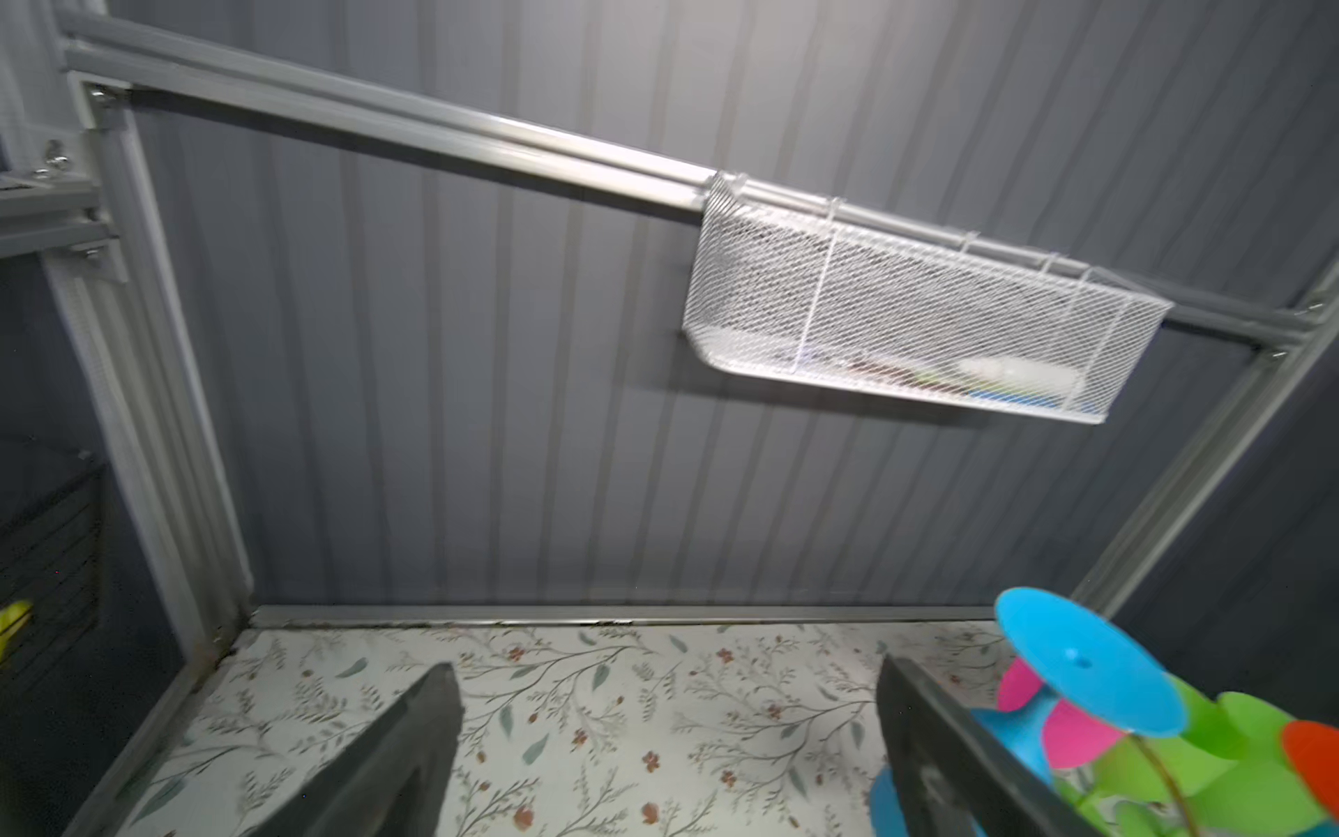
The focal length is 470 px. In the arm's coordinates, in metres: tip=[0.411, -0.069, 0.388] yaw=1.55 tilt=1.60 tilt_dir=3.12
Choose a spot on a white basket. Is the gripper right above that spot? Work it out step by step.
White basket: at (820, 300)
Going straight down, the gripper lands: below the image
Gap right in the image ≈ 0.105 m
Gap up in the image ≈ 0.266 m
Image right, in the arm's axes = (cos(yaw), sin(yaw)) = (cos(1.55), sin(1.55)) = (0.021, 1.000)
Image up, in the arm's axes = (-sin(yaw), cos(yaw)) = (-1.000, 0.021)
Move = gap right × image right + gap up × image up = 0.105 × (0.021, 1.000) + 0.266 × (-1.000, 0.021) = (-0.264, 0.111) m
Target = tip + move = (0.411, -0.069) + (-0.264, 0.111) = (0.147, 0.042) m
Distance to move = √((-0.264)² + 0.111²) = 0.286 m
Lined up (within 0.02 m)? 0.286 ≥ 0.02, so no
